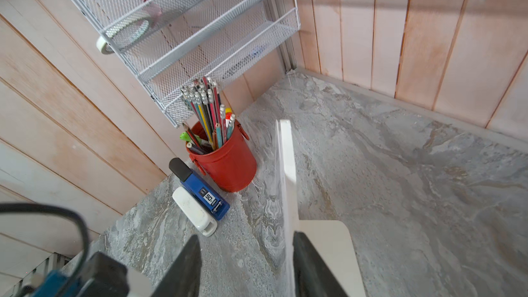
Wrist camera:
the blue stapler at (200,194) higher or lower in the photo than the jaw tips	Higher.
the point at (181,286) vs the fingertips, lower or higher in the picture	Lower.
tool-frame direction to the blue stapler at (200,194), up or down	Down.
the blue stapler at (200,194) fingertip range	32 centimeters.
